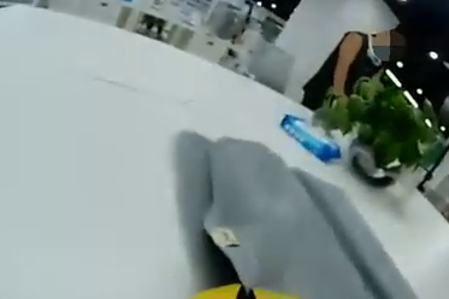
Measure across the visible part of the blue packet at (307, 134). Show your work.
True size ≈ 17.6 cm
Endpoints: (284, 117), (338, 157)
Size in the image = √((338 − 284)² + (157 − 117)²) = 67 px
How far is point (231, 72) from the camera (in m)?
1.018
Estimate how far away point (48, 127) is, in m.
0.214
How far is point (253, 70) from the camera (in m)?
2.328
